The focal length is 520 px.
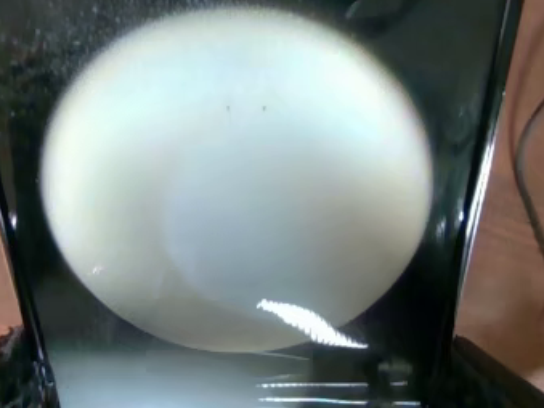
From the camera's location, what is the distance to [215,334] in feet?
0.296

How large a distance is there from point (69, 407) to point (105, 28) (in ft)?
0.217

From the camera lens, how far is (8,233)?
3.08 inches

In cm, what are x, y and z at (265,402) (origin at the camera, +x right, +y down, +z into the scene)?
(-0.1, 3.7, 9.8)

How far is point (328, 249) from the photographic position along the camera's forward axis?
0.086m

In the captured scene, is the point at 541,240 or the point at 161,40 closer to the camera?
the point at 161,40

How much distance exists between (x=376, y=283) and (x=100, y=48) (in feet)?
0.186

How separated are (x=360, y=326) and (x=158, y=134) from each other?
47 millimetres

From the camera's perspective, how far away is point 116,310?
0.086m

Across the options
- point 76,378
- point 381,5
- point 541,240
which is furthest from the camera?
point 541,240

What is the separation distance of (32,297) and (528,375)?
19.02 inches

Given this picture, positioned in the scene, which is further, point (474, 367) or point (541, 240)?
point (541, 240)

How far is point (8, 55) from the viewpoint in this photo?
0.227 feet

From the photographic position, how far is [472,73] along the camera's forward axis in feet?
0.246

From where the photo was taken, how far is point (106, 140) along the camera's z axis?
7.5cm

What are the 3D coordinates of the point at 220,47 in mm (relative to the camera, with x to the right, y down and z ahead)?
(-7, -22, 71)

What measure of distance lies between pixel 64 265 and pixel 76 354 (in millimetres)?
17

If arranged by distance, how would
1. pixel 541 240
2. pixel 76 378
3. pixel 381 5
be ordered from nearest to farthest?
pixel 381 5, pixel 76 378, pixel 541 240

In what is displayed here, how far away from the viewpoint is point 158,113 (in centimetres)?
7.4

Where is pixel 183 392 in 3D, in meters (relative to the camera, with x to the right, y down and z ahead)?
(-0.016, 0.034, 0.094)

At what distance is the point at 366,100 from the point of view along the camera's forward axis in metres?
0.076

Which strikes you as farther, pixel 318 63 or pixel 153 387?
pixel 153 387
